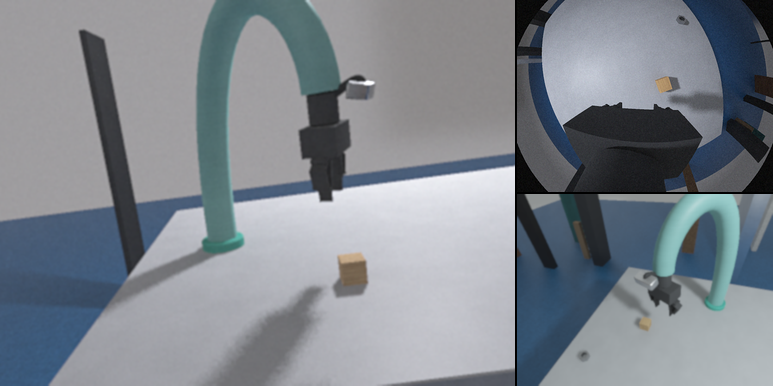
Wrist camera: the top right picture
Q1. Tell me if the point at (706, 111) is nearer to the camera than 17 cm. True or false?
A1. false

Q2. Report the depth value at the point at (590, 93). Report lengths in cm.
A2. 28.1 cm

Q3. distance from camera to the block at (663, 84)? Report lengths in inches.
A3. 8.9 in

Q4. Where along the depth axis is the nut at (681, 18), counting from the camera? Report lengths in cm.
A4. 19.4 cm

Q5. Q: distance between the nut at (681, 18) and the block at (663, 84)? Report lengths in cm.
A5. 26.3 cm

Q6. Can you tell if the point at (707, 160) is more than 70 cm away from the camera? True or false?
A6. true

